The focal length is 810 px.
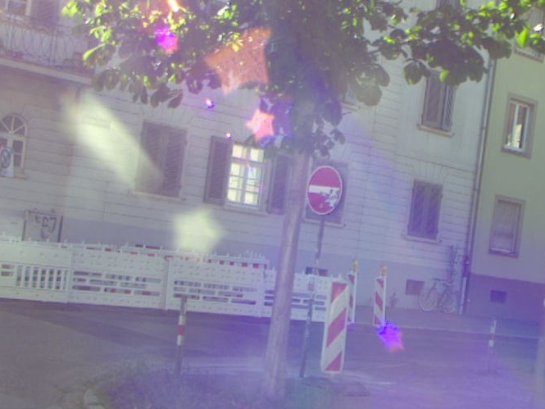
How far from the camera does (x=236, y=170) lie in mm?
22059

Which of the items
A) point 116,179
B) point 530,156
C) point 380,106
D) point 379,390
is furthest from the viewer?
point 530,156

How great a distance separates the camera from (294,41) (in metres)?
5.71

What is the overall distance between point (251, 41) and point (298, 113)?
745 mm

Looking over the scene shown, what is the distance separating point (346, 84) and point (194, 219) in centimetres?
1476

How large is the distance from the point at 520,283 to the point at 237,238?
36.7ft

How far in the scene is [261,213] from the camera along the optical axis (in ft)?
71.5

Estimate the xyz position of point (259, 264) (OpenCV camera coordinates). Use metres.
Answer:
(-0.31, 1.35, 18.83)

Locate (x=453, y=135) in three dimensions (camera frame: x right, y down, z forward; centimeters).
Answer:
(576, -210, 2567)

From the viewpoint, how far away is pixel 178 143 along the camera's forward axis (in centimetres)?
2061

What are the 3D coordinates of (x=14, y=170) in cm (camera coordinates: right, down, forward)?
(-520, -65, 1648)

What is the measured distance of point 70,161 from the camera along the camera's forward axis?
63.5ft

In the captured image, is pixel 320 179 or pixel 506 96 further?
pixel 506 96

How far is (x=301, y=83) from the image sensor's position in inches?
237

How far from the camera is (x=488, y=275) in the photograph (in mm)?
26737

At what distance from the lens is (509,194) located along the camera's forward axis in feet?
88.9

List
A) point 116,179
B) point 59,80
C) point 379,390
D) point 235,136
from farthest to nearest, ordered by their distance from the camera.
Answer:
point 235,136
point 116,179
point 59,80
point 379,390

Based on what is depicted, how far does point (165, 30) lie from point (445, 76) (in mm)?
2521

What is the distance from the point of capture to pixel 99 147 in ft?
64.1

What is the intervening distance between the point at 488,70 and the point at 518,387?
19.1 feet

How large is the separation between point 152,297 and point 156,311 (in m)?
0.30

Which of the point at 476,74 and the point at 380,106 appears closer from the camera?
the point at 476,74

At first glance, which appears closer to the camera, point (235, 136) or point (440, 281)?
point (235, 136)
